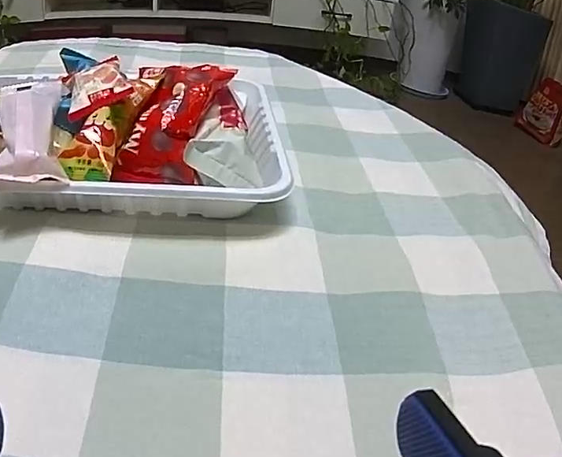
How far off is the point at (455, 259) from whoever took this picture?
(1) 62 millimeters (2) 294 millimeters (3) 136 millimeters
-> 2
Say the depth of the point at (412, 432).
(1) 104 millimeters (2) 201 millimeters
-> 1
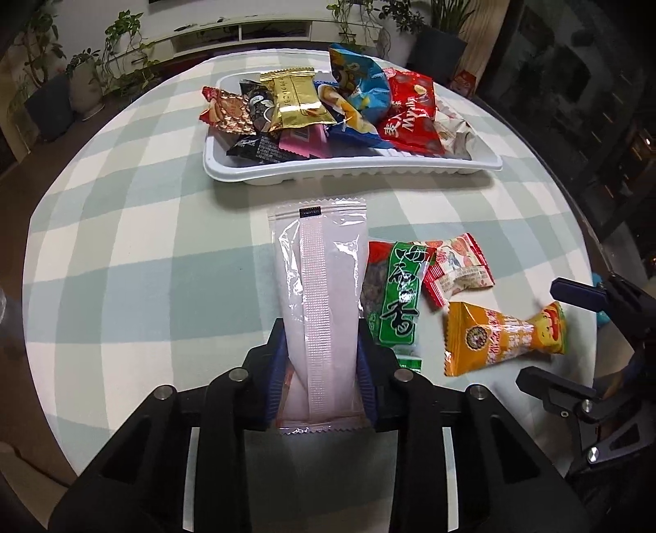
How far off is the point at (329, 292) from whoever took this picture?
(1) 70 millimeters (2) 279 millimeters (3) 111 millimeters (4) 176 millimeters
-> 3
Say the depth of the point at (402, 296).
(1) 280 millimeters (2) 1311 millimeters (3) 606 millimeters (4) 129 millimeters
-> 4
